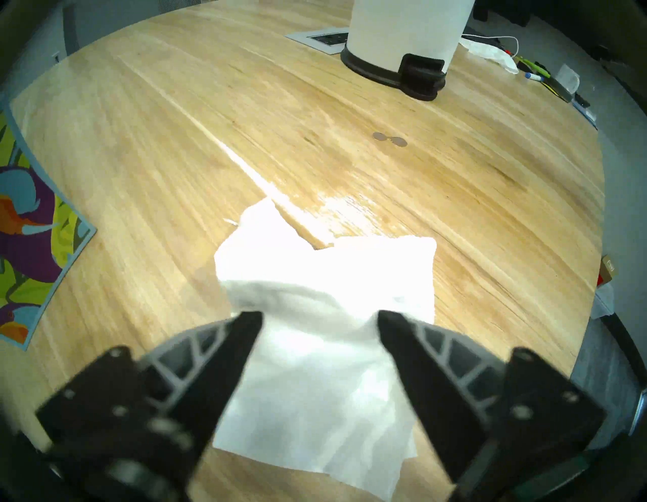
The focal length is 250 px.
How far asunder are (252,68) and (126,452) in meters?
0.413

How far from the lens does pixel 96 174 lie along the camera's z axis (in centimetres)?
19.2

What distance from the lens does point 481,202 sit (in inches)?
9.12

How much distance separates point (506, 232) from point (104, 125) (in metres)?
0.442

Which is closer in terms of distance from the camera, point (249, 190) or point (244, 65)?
point (249, 190)

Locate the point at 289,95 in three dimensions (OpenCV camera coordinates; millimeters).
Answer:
(-40, -188, 286)

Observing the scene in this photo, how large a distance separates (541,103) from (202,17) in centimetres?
83.6

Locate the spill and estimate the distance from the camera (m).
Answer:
(401, 142), 0.263 m

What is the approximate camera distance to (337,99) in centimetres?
29.4

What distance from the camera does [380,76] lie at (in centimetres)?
33.2

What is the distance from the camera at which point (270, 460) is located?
0.367 ft

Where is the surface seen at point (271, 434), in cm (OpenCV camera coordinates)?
(-2.6, 9.5, 11.5)

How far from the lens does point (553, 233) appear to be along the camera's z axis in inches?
8.94

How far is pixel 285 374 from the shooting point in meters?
0.123

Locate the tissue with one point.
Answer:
(326, 280)

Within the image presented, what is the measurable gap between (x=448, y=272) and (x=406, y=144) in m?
0.155

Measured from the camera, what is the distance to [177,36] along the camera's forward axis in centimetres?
38.6

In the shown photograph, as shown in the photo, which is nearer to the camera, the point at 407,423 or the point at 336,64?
the point at 407,423

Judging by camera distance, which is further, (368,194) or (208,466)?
(368,194)
